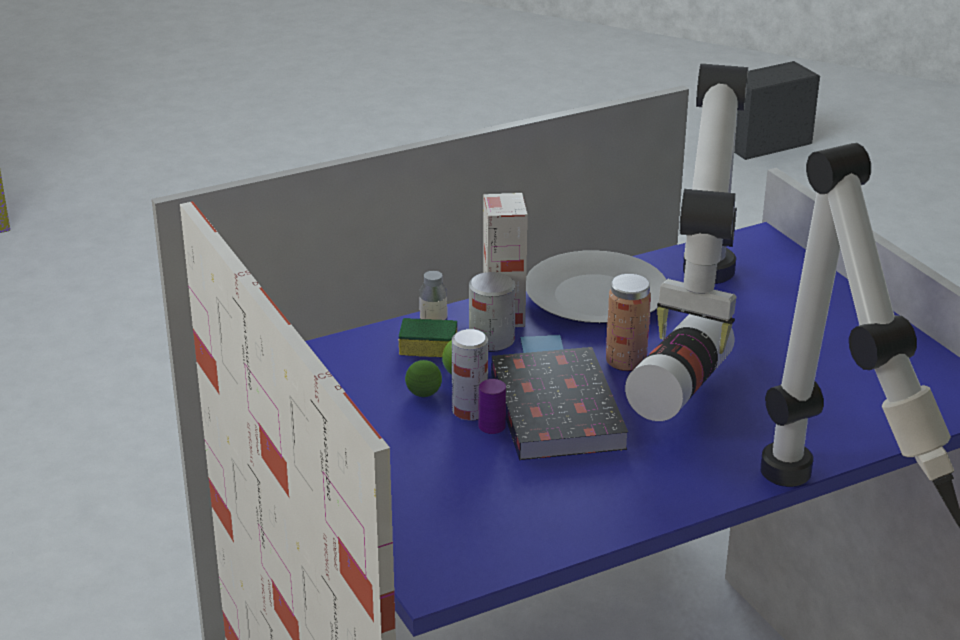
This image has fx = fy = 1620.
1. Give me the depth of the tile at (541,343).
The camera is 262 centimetres from the tile at (541,343).
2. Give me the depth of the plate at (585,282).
The camera is 279 centimetres from the plate at (585,282).
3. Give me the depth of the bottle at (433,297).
The camera is 262 centimetres from the bottle at (433,297).
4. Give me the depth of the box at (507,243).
The camera is 258 centimetres from the box at (507,243).
